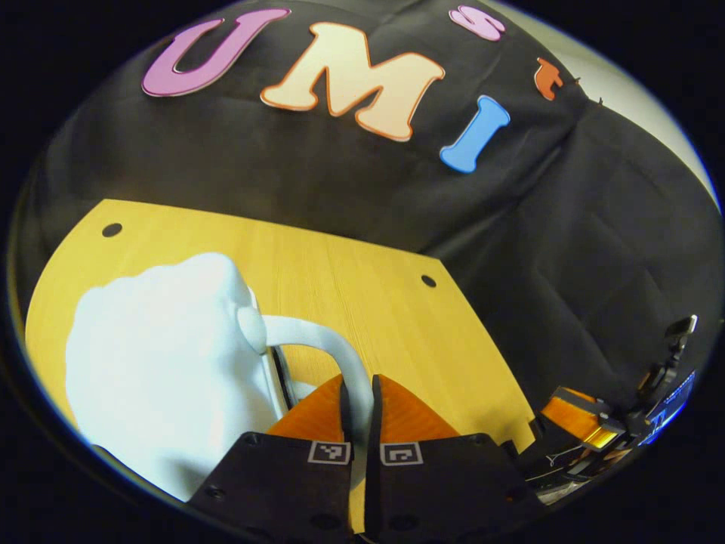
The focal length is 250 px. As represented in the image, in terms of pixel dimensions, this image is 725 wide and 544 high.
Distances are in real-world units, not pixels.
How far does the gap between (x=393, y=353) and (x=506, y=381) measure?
32.8 cm

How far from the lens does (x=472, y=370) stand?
0.458 meters

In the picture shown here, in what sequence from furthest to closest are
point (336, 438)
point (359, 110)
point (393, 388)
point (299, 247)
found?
point (299, 247) > point (359, 110) > point (393, 388) > point (336, 438)

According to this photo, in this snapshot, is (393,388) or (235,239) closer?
(393,388)

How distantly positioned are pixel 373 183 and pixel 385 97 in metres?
0.253

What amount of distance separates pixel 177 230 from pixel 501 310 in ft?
3.662

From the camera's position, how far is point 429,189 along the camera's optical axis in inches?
24.48

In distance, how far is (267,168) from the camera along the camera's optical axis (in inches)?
18.39

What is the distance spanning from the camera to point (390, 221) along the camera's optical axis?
0.677m

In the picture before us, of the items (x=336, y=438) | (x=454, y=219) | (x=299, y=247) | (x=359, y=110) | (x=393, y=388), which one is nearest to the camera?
(x=336, y=438)

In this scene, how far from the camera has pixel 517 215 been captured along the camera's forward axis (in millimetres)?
787

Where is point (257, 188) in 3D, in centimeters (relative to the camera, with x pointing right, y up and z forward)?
(-24.6, 22.4, 50.1)

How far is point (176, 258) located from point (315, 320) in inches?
12.36

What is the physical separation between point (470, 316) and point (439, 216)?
35.4cm

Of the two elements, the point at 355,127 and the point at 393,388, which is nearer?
the point at 393,388

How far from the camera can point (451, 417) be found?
34.2 centimetres

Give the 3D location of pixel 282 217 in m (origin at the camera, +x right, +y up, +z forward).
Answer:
(-0.208, 0.158, 0.586)

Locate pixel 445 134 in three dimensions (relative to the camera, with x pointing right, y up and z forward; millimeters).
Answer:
(210, 397, 496)

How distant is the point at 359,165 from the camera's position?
524 mm

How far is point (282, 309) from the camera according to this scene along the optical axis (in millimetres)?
405

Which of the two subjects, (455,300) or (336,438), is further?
(455,300)

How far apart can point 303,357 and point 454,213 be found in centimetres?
64.2

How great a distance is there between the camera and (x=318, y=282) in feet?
1.626
